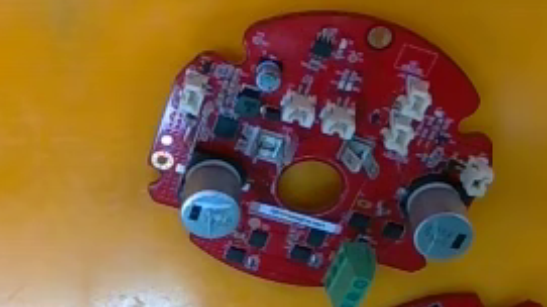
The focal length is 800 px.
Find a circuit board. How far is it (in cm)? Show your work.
Location: (382, 108)
Edges: (152, 149), (491, 149)
Apparent span = 491 - 152 = 339 px
Physical span ≈ 9.4 cm
Distance from the camera = focal length × physical span / apparent span = 800 × 9.4 / 339 = 22.2 cm
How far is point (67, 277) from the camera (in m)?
0.24
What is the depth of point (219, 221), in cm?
21.1
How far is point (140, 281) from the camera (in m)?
0.24
